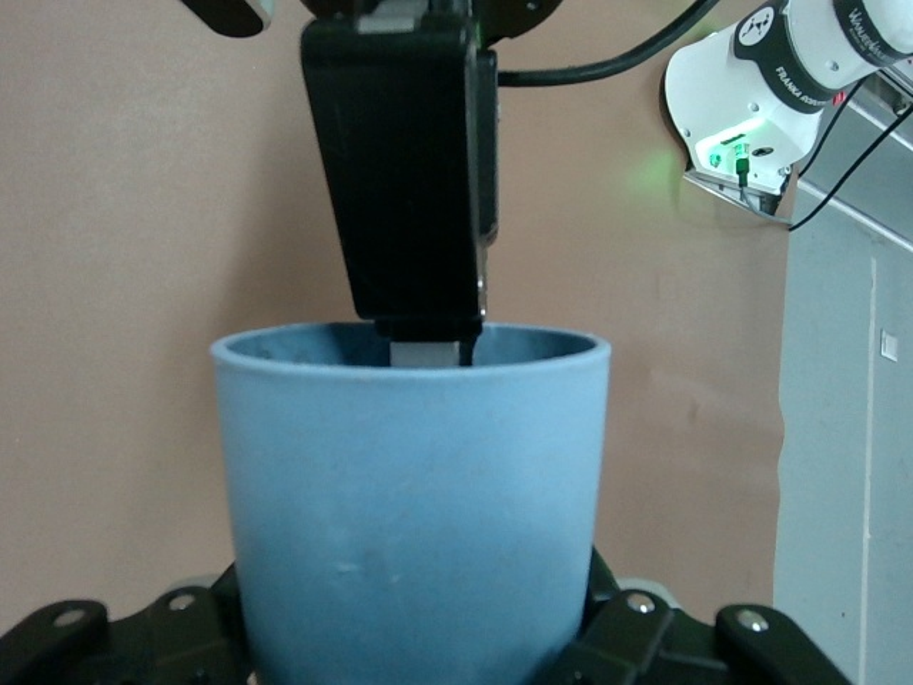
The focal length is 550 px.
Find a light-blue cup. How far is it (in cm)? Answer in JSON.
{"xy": [414, 505], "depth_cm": 7.8}
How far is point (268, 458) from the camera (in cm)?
8.2
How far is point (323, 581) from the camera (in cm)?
8.3
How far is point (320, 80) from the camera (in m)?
0.09
